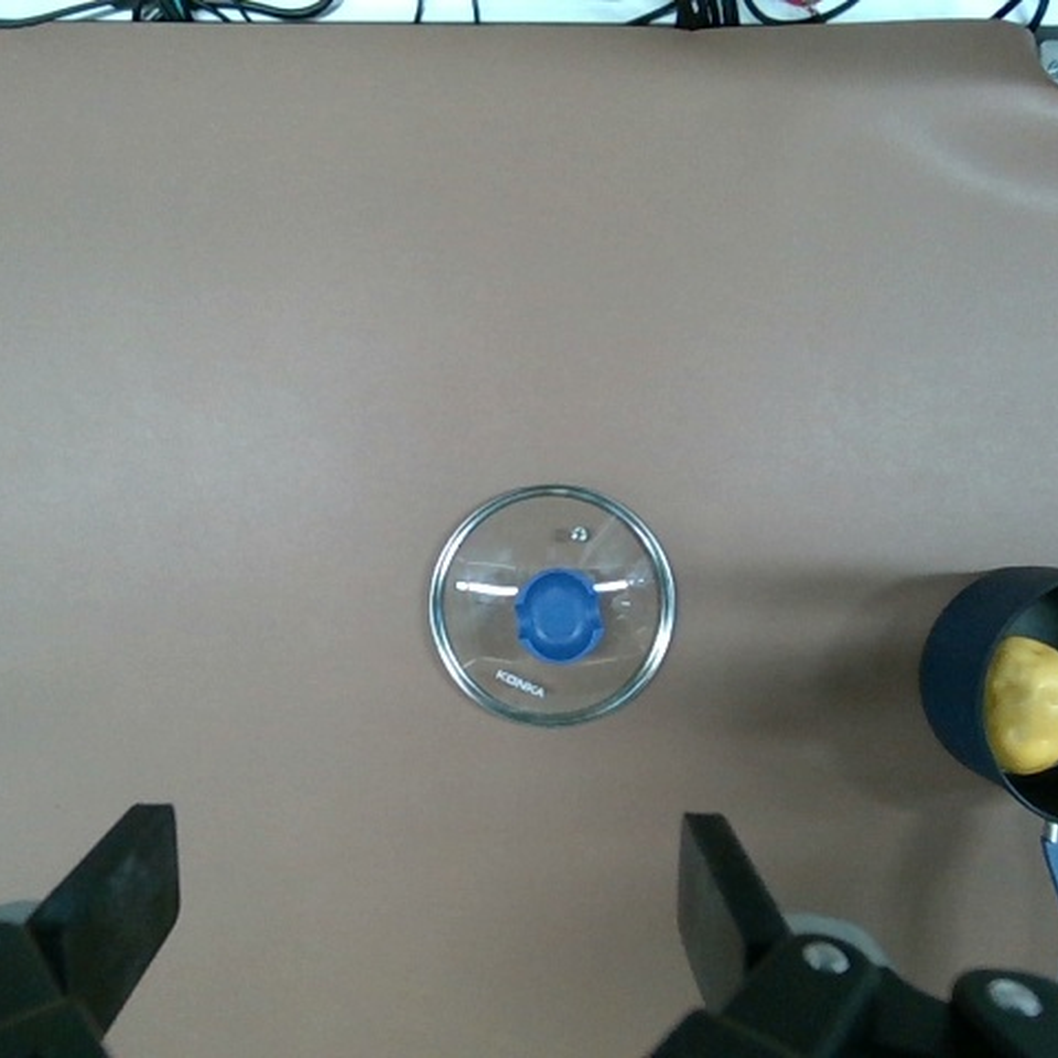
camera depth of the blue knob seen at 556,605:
561mm.
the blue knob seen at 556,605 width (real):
55mm.
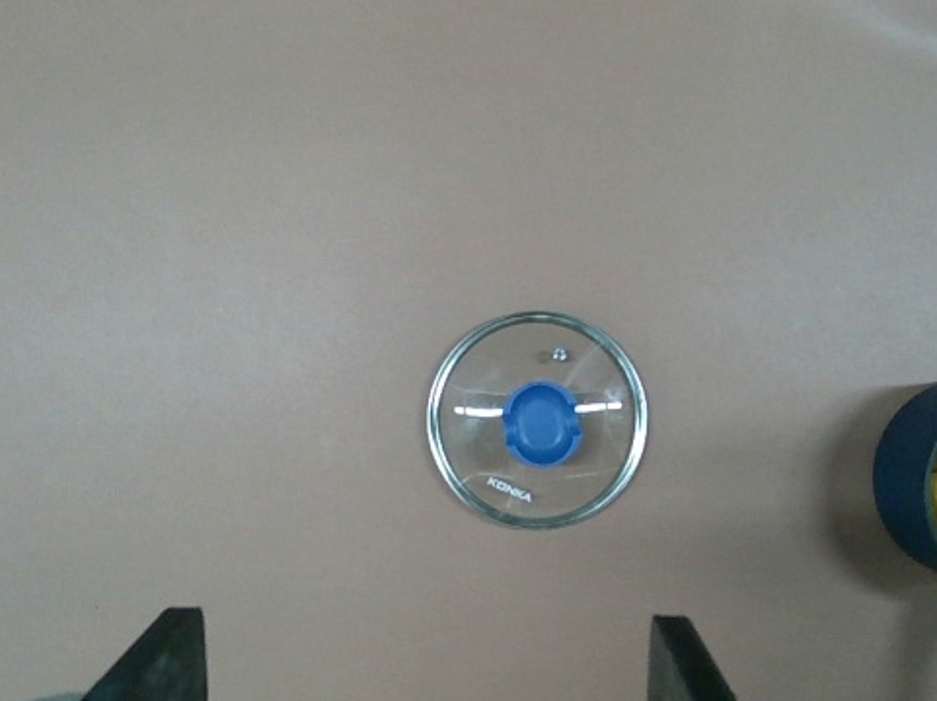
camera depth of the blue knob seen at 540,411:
553mm.
